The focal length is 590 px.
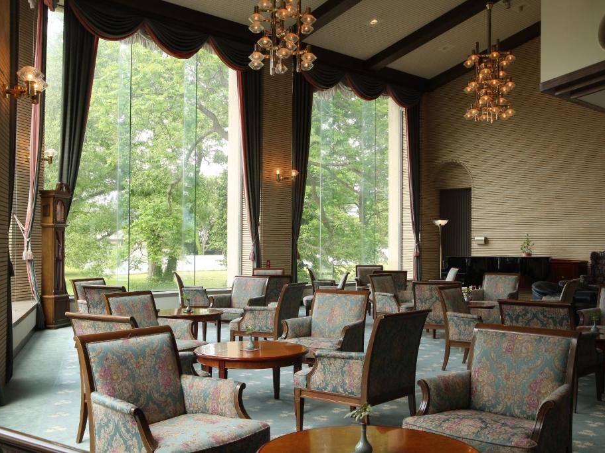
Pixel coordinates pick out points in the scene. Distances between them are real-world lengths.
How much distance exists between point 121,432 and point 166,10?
9156 mm

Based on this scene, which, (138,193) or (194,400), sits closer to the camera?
(194,400)

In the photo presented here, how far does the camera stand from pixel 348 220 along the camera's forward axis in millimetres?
15024

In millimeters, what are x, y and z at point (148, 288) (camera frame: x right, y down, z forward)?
(-2927, 1173, 11256)

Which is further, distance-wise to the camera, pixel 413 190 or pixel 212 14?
pixel 413 190

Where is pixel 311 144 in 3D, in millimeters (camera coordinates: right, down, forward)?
(225, -1973, 14313)

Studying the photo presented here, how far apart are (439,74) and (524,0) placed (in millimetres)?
3499

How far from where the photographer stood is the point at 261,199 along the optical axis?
1212cm

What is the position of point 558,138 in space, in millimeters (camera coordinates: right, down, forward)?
(5977, -2049, 13855)

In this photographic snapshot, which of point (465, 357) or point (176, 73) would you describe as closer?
point (465, 357)

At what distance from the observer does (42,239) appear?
9427mm

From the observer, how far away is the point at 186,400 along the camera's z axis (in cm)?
346

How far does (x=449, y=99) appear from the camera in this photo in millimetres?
15658

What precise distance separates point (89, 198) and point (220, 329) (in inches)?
181

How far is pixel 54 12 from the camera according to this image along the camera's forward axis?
1012 centimetres

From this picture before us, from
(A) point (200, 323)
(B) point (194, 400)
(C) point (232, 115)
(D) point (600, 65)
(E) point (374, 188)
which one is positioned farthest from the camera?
(E) point (374, 188)

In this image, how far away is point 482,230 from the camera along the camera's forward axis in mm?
15112

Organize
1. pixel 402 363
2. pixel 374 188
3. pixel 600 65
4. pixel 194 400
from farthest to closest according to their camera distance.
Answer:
pixel 374 188, pixel 600 65, pixel 402 363, pixel 194 400

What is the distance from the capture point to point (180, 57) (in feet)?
35.3

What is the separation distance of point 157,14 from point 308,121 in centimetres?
394

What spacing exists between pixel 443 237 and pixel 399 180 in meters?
2.00

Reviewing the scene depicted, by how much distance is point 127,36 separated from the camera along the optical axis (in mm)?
10069

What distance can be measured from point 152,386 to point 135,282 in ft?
26.8
